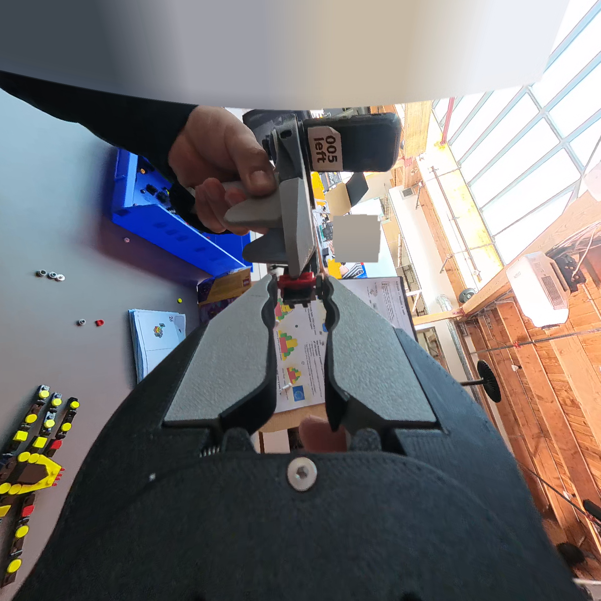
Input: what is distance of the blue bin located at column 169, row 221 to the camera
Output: 16.2 inches
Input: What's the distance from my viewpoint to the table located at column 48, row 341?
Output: 11.7 inches
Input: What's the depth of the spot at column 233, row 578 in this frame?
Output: 1.5 inches
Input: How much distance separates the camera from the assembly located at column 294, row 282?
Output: 5.6 inches
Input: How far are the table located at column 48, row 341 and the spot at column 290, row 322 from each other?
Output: 16.0 inches
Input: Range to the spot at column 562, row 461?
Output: 161.9 inches
